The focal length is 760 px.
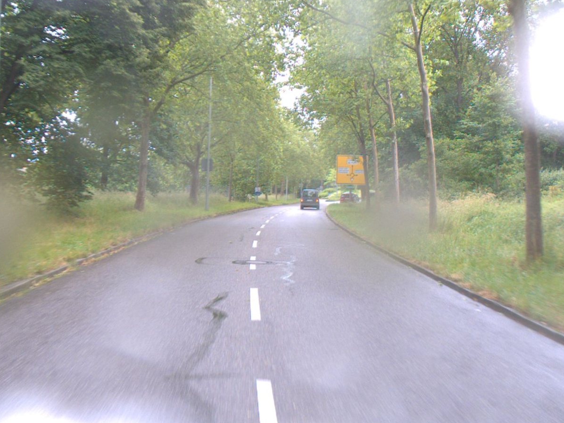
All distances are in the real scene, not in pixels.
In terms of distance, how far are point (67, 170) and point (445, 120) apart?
90.0 feet

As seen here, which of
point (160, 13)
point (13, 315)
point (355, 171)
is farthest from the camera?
point (355, 171)

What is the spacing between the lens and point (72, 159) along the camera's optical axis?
2633cm

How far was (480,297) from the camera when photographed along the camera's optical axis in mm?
12203

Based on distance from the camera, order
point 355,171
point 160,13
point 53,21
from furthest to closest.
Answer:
point 355,171, point 160,13, point 53,21

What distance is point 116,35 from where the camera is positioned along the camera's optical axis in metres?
21.8

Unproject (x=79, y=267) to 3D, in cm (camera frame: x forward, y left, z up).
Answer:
(1451, 392, -103)

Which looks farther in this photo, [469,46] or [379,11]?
[469,46]

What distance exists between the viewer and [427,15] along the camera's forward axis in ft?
90.1

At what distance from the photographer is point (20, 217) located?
21024mm

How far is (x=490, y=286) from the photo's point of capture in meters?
12.4

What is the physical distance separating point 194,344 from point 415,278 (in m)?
7.65

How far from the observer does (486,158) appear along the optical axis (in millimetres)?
38183

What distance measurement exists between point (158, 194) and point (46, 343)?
140ft

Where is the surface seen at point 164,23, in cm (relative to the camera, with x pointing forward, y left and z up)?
(2634, 412, 627)

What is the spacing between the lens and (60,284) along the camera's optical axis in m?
11.7

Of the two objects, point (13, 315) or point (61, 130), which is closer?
point (13, 315)

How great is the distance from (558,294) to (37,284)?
765 centimetres

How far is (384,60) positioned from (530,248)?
59.1 feet

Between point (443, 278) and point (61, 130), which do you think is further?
point (61, 130)

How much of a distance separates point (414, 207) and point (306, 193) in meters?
39.5

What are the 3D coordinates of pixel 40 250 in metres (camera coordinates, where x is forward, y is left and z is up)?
(14.14, 4.56, -0.71)

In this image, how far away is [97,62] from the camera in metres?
24.5
